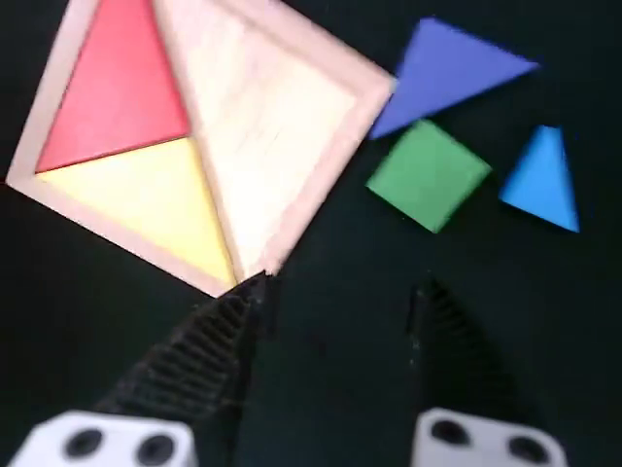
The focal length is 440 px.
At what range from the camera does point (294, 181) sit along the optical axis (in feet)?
0.65

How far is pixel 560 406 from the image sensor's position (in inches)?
9.23

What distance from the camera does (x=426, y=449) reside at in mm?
72

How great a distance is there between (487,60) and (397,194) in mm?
64

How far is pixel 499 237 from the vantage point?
207 mm

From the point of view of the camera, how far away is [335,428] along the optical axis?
0.24 m

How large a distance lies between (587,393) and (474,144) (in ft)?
0.49

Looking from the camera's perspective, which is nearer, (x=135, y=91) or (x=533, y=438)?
(x=533, y=438)

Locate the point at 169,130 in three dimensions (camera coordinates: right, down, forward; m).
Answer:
(-0.059, -0.041, 0.191)

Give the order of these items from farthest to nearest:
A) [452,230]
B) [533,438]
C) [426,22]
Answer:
[452,230] → [426,22] → [533,438]

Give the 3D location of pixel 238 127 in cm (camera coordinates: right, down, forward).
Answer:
(-2.9, -4.3, 19.3)

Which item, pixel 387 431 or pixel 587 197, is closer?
pixel 587 197

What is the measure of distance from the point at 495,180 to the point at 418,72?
60mm

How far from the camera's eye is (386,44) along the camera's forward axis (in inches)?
7.15

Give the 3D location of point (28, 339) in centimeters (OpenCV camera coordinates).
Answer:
(-14.0, 5.7, 22.4)

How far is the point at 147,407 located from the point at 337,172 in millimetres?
136

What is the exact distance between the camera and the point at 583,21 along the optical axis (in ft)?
0.59

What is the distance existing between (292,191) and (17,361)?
16.8 cm

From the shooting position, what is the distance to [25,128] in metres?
0.19

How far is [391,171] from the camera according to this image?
193 mm

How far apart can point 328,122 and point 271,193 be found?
4.0 centimetres

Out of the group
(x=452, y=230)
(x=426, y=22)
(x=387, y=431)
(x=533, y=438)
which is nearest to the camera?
(x=533, y=438)
